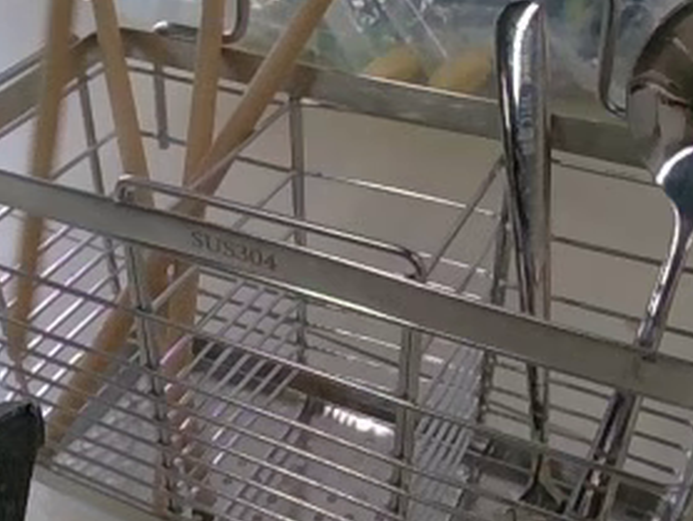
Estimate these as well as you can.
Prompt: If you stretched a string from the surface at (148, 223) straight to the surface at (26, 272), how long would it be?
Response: 79 mm.

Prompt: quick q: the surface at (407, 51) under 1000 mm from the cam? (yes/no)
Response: Yes.

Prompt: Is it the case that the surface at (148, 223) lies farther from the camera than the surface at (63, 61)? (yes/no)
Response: No.

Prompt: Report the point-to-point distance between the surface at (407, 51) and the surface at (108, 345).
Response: 304 mm.

